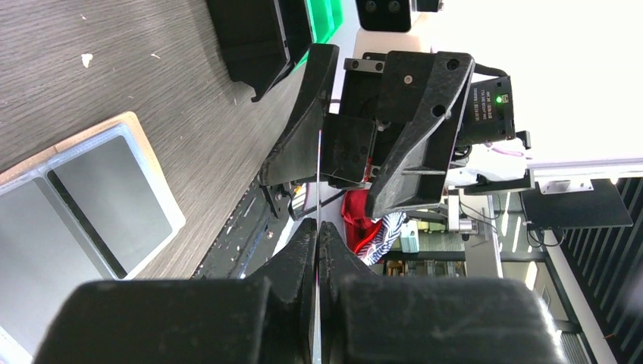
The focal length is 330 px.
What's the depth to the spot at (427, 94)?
20.2 cm.
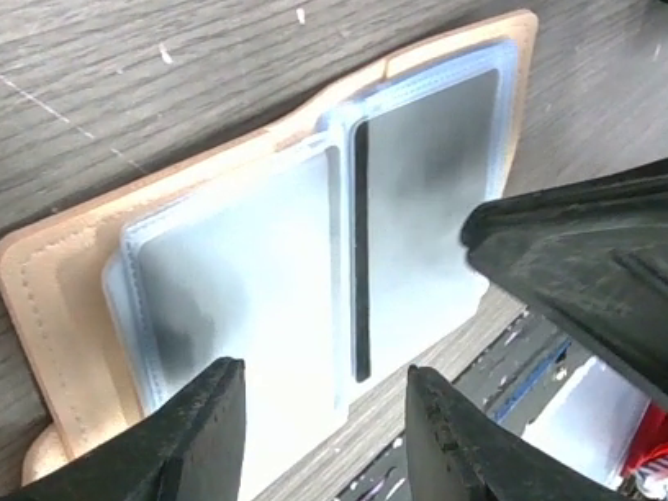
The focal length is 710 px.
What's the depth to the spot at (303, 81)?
15.5 cm.
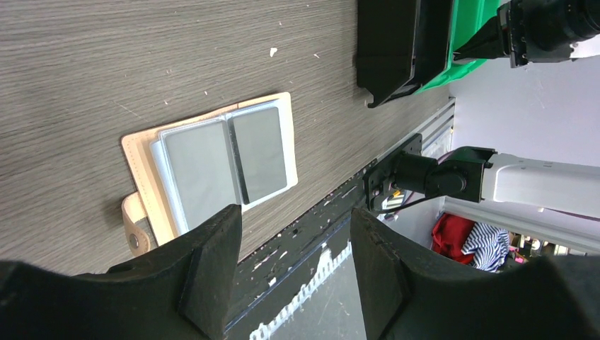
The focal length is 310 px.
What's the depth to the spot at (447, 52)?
40.8 cm.
